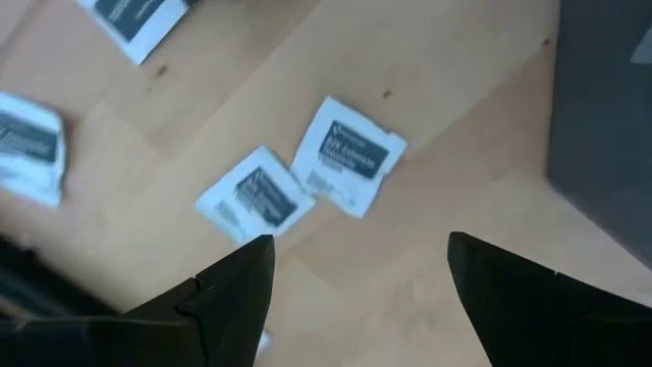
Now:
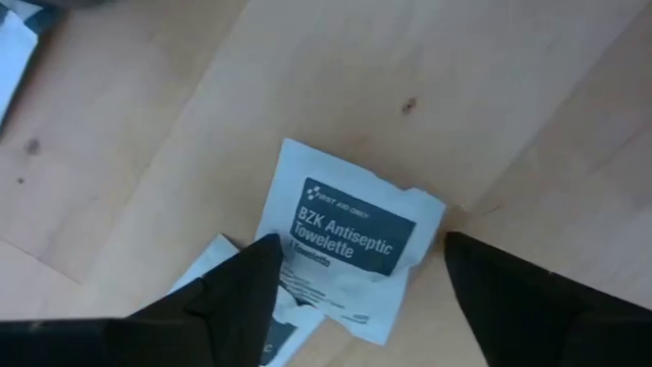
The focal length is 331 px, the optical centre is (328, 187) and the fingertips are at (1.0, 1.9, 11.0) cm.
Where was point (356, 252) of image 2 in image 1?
[356, 164]
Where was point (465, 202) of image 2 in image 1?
[417, 145]
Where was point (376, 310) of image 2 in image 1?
[361, 198]
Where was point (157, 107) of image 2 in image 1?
[243, 62]
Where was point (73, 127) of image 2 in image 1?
[190, 65]
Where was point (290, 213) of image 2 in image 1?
[321, 139]
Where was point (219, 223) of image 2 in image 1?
[267, 136]
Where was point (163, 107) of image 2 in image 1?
[245, 62]
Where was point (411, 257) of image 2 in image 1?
[384, 170]
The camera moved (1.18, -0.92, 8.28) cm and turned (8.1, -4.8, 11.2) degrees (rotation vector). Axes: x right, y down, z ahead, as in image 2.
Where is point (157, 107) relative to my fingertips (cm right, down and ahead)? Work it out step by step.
Match in image 1: (243, 62)
Lens distortion: small
Corrected for the turn = (243, 62) rotated by (-8.1, 4.8, -11.2) degrees = (258, 130)
Disparity in x = 258 - 157 = 101 px
Pixels from centre = 258 - 328 = -70 px
Depth = (focal length × move right - pixels from centre × move ahead) / disparity = (331 × 1.18 - (-70) × 8.28) / 101 = (390.58 - (-579.6)) / 101 = 970.18 / 101 = 9.6 cm
Right of the camera = (x - centre x) × depth / focal length = (157 - 328) × 9.6 / 331 = -5.0 cm
Down from the camera = (y - centre y) × depth / focal length = (107 - 187) × 9.6 / 331 = -2.3 cm
From the fingertips = (right, down, depth) - fingertips = (-5.0, -2.3, 9.6) - (1.0, 1.9, 11.0) = (-6.0, -4.2, -1.4) cm
Between the fingers? no
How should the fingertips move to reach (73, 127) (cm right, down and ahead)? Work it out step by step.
Match in image 1: (190, 65)
Lens distortion: small
Corrected for the turn = (190, 65) rotated by (-8.1, 4.8, -11.2) degrees = (210, 143)
Disparity in x = 210 - 73 = 137 px
Pixels from centre = 210 - 328 = -118 px
Depth = (focal length × move right - pixels from centre × move ahead) / disparity = (331 × 1.18 - (-118) × 8.28) / 137 = (390.58 - (-977.04)) / 137 = 1367.62 / 137 = 10.0 cm
Right of the camera = (x - centre x) × depth / focal length = (73 - 328) × 10.0 / 331 = -7.7 cm
Down from the camera = (y - centre y) × depth / focal length = (127 - 187) × 10.0 / 331 = -1.8 cm
From the fingertips = (right, down, depth) - fingertips = (-7.7, -1.8, 10.0) - (1.0, 1.9, 11.0) = (-8.7, -3.7, -1.0) cm
Between the fingers? no
